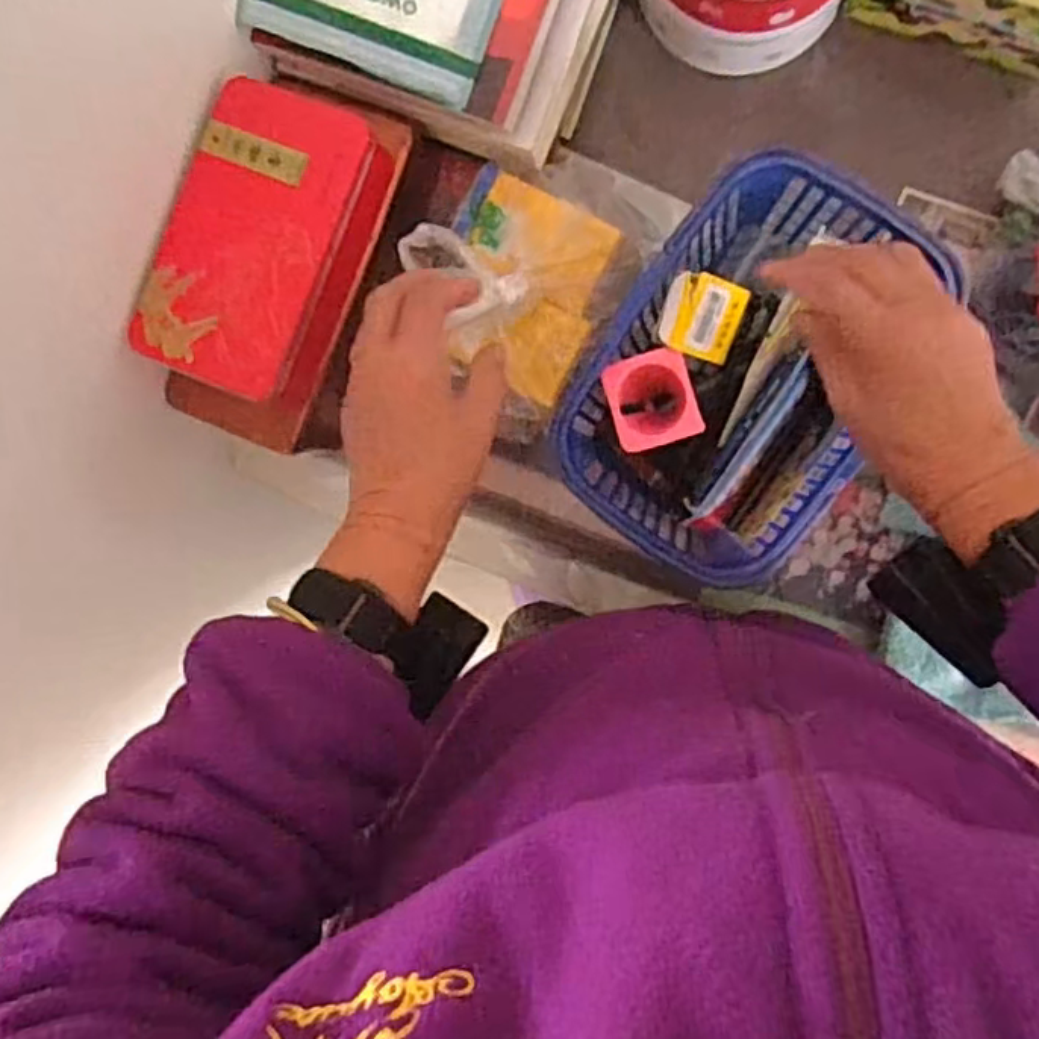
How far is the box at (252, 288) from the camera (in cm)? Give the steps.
Edges: (321, 93), (197, 419)
Physical size ≈ 20.5 cm
Apparent size = √((321 − 197)² + (419 − 93)²) = 349 px
Focal length ≈ 890 px
Depth = focal length × physical size / apparent size = 890 × 20.5 / 349 = 52.3 cm
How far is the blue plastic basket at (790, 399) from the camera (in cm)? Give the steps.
Edges: (871, 193), (640, 552)
Physical size ≈ 25.6 cm
Apparent size = √((871 − 640)² + (552 − 193)²) = 427 px
Depth = focal length × physical size / apparent size = 890 × 25.6 / 427 = 53.4 cm
